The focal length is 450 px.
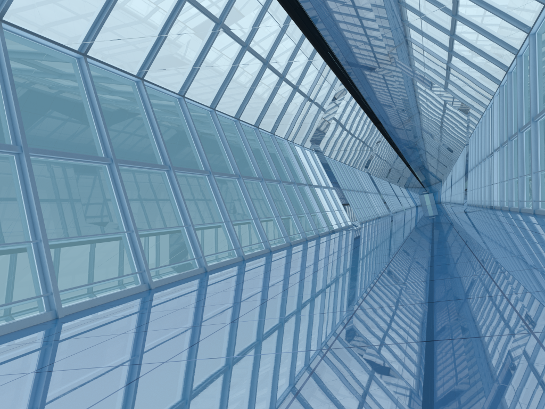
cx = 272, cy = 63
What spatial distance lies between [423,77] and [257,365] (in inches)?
438

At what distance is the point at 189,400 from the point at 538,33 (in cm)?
3083

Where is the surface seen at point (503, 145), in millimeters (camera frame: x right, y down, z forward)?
(8508, 3002, 16579)

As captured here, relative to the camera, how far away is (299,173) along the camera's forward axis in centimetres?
2119

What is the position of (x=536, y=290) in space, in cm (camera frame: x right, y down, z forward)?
(177, 151, 301)

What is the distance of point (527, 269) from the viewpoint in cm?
383

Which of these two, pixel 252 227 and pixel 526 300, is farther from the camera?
pixel 252 227

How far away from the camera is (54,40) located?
834 cm

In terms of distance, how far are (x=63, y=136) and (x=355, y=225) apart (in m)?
35.0

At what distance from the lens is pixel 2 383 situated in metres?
2.79

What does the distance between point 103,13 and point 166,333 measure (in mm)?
4798

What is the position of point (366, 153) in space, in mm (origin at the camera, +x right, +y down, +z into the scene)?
(5706, 5411, 27215)

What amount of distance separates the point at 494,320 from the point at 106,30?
6910 millimetres

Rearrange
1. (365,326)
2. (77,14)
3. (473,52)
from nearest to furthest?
(365,326) → (77,14) → (473,52)

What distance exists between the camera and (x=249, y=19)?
6981mm

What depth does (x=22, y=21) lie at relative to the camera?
291 inches

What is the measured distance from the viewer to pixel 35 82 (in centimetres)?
4878

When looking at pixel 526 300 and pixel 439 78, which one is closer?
pixel 526 300

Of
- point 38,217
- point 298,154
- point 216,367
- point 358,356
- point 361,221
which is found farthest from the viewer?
point 361,221

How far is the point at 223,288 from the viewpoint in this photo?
584 cm

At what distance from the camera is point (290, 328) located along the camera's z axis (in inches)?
119

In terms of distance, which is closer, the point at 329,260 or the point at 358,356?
the point at 358,356

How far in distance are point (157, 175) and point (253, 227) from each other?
11.4 m
